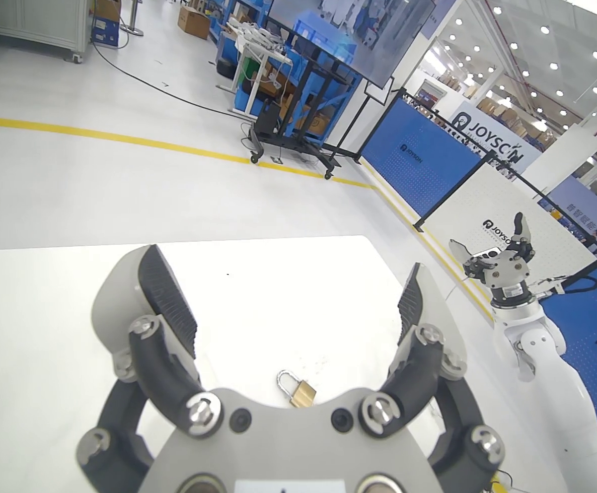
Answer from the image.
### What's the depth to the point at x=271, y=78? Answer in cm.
290.3

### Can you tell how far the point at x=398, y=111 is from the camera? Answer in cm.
335.2

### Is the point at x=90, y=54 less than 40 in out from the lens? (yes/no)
No

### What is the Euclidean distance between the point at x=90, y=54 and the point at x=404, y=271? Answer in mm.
3867

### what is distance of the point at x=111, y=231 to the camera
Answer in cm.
120.9

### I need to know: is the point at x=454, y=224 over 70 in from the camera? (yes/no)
Yes

